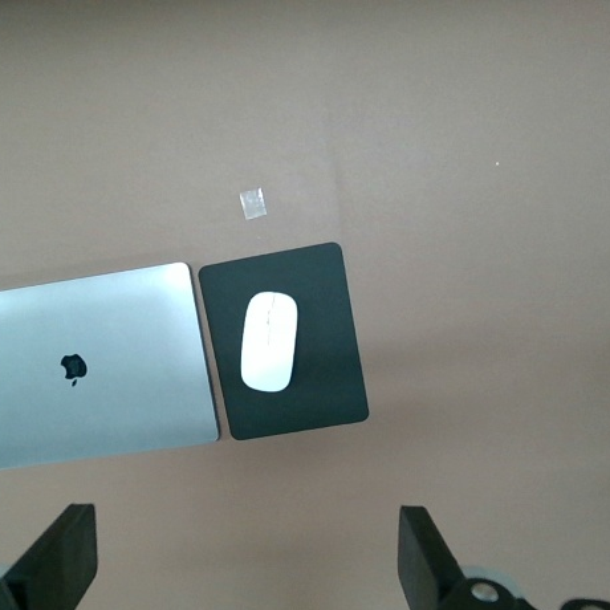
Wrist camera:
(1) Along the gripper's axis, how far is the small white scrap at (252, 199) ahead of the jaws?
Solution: 41.7 cm
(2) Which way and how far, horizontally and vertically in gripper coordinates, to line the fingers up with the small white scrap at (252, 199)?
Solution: 2.2 cm to the left; 16.3 cm up
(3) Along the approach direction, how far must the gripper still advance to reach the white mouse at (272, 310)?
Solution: 41.5 cm
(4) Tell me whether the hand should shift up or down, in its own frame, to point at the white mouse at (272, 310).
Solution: up
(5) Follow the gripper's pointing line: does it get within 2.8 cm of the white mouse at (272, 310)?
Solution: no
